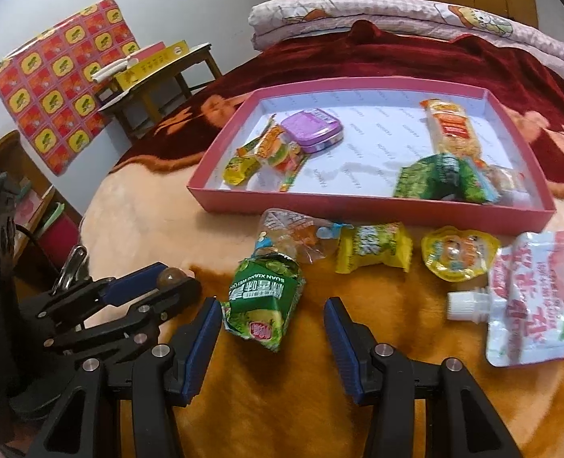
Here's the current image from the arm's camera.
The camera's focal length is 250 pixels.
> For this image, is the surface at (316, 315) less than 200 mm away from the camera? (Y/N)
Y.
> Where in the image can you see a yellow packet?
(372, 246)
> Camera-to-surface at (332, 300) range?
Around 108 mm.
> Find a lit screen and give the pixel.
No lit screen in this image.
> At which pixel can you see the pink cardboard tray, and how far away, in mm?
(374, 210), 139 mm
